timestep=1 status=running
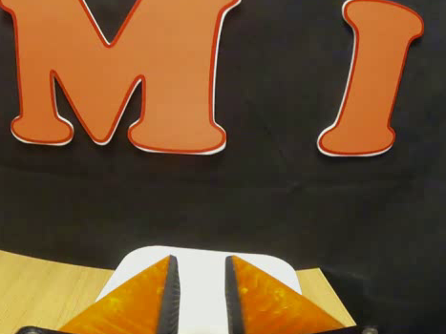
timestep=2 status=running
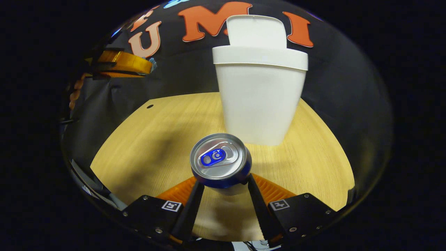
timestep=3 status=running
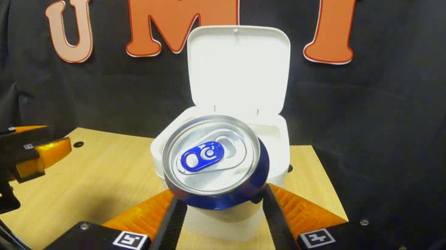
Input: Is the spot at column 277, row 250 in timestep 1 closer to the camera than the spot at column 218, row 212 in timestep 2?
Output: nope
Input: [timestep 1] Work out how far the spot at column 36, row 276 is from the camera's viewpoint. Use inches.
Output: 21.0 inches
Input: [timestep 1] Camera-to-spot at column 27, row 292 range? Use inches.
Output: 18.8 inches
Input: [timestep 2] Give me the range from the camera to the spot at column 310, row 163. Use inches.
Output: 8.0 inches
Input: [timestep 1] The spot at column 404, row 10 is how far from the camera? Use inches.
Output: 14.2 inches
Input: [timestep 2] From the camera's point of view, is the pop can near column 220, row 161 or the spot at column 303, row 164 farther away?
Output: the spot at column 303, row 164
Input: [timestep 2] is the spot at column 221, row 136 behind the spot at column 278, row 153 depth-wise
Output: nope
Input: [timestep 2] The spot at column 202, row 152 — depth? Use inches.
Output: 4.2 inches
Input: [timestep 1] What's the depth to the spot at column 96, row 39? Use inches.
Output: 13.4 inches
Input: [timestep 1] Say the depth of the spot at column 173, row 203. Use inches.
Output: 20.1 inches
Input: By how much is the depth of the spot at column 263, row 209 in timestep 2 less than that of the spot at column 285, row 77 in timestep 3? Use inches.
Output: 9.7 inches
